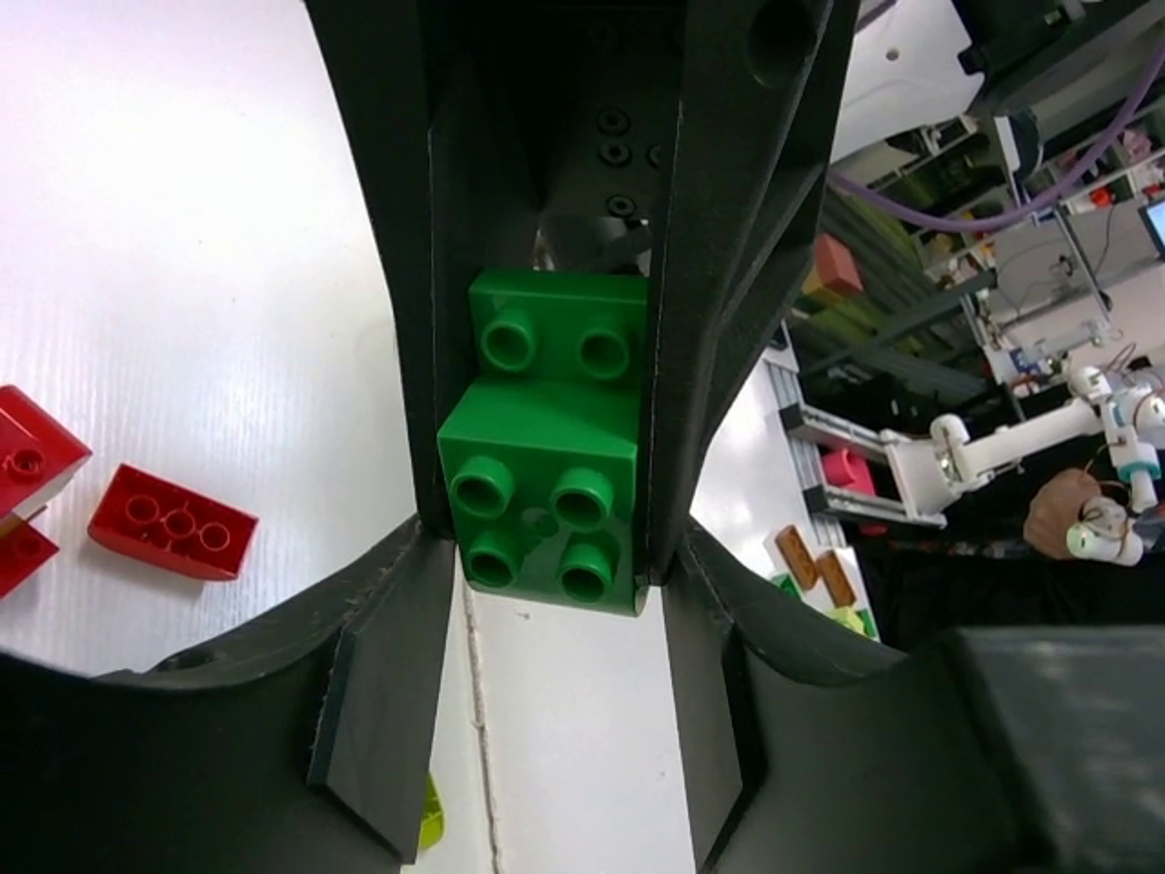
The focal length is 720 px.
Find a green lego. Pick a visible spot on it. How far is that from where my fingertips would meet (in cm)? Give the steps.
Where the fingertips would meet: pixel (556, 527), depth ≈ 14.9 cm
Green lego: pixel (539, 450), depth ≈ 10.8 cm
Ahead = object depth - fingertip depth = 10.8 - 14.9 = -4.1 cm
Right of the fingertips ≈ -0.1 cm
Down from the fingertips ≈ -1.7 cm
Straight-line distance = √(ahead² + right² + down²) = √((-4.1)² + (-0.1)² + (-1.7)²) = 4.4 cm
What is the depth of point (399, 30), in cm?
9.7
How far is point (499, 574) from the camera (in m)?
0.124
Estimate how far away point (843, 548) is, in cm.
87.0
